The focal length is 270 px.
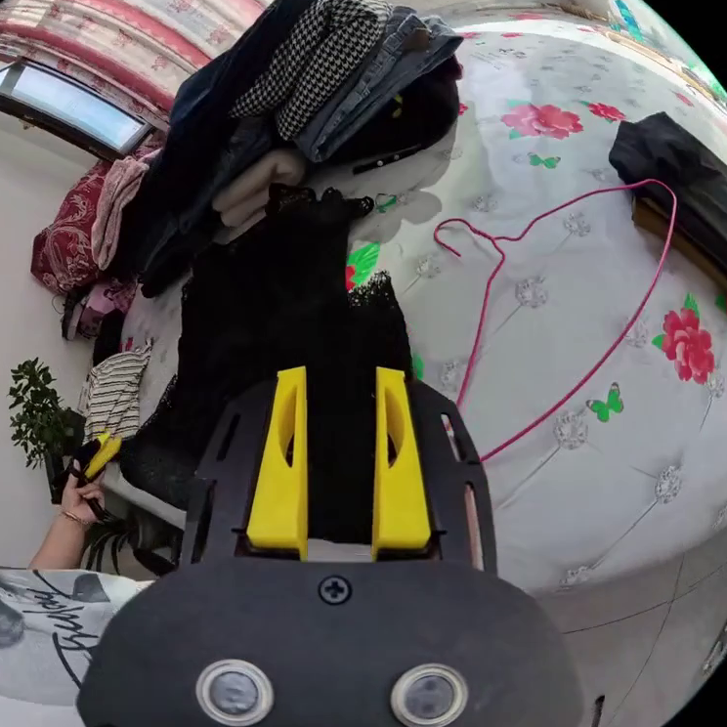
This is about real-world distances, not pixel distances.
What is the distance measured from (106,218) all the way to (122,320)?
700 millimetres

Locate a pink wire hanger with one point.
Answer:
[537, 289]

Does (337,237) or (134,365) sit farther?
(134,365)

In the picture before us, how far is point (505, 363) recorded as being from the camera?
25.7cm

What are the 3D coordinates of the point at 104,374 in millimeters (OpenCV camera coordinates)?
(-810, 21, 617)

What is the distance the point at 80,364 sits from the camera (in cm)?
102.4

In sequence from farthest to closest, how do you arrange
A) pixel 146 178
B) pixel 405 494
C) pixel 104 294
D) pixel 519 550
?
pixel 104 294 > pixel 146 178 > pixel 519 550 > pixel 405 494

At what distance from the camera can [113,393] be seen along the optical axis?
0.598 meters

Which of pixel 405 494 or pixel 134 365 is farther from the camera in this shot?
pixel 134 365

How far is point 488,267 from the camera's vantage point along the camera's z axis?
296 millimetres

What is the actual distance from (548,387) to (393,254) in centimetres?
25.3

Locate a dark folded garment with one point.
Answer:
[705,192]

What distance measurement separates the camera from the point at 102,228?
0.492 meters

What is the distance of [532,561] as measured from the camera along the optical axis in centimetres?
18.3

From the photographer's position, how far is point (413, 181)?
39.7cm

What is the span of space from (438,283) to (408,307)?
46 mm

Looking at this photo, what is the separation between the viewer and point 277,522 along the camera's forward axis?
0.058 m

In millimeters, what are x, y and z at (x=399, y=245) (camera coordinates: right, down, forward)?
(52, -162, 364)

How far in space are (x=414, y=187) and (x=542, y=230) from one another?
21.2 centimetres
